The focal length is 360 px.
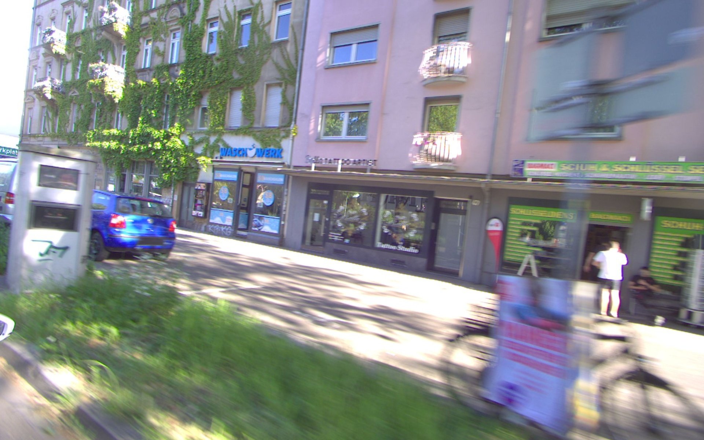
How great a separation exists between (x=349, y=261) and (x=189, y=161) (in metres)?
10.9

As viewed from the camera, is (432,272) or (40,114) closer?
(432,272)

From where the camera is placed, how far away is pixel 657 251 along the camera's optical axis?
931 centimetres

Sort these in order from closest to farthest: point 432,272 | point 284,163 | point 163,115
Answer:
1. point 432,272
2. point 284,163
3. point 163,115

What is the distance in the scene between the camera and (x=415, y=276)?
11.5 metres

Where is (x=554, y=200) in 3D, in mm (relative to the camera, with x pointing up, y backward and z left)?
(809, -10463, -5824)

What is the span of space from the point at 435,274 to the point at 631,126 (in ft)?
33.9

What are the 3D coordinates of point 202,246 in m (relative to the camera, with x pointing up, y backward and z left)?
(-0.56, -12.89, 5.38)

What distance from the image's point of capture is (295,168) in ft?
50.1

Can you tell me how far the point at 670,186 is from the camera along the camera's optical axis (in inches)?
361

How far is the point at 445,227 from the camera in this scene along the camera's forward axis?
12587 millimetres

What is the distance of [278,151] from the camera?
15689mm

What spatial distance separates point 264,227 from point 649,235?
1339cm

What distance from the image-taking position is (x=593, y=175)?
215 cm

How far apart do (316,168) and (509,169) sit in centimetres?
735

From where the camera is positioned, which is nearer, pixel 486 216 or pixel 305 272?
pixel 305 272

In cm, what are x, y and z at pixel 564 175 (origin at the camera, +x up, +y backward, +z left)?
(143, -991, -577)

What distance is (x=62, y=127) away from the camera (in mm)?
26244

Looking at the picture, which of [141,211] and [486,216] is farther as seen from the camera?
[486,216]

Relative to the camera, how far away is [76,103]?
2525cm

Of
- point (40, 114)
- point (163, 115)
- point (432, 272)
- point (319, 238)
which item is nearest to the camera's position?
point (432, 272)

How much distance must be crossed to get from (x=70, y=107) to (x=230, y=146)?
1702 cm

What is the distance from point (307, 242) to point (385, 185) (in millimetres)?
4295
